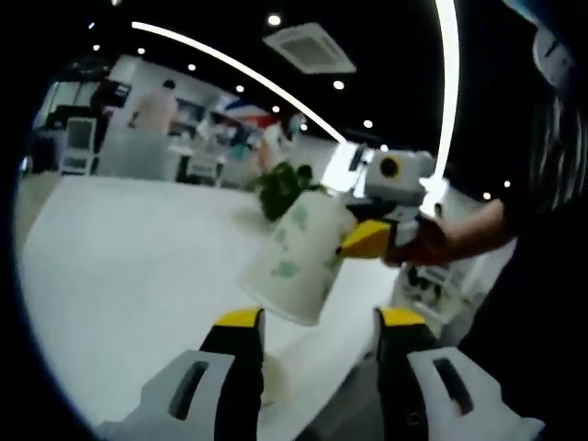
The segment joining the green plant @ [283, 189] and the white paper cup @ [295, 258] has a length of 66.7 cm.
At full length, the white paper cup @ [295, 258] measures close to 8.3 cm.
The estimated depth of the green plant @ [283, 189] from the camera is 75.3 cm.
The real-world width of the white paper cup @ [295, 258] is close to 5.1 cm.
